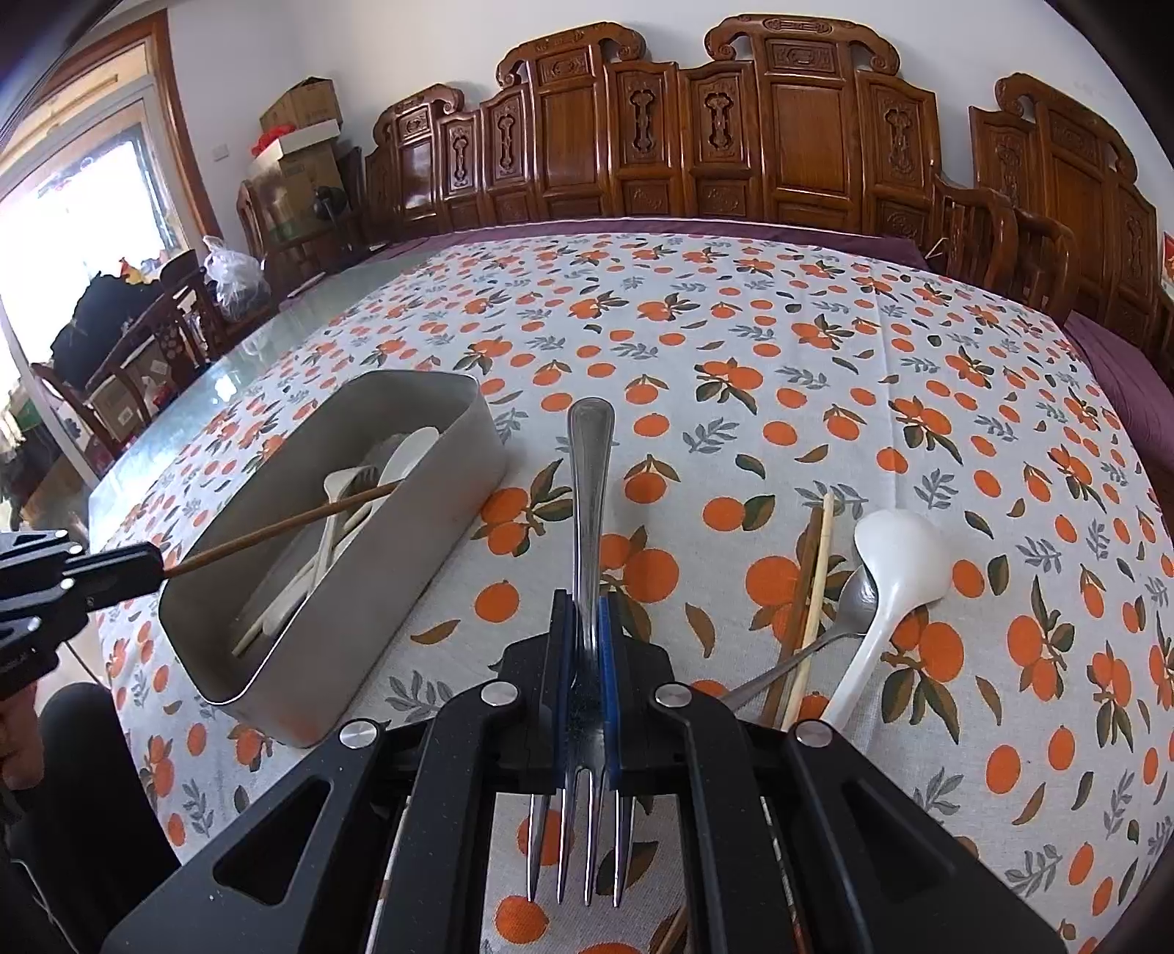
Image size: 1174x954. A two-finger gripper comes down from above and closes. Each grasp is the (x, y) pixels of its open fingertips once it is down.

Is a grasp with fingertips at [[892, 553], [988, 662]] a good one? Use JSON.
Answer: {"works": false, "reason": "finger_hits_object"}

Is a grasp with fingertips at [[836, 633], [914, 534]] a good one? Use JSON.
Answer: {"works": false, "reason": "slips"}

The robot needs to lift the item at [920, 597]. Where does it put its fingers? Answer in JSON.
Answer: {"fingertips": [[828, 528], [933, 633]]}

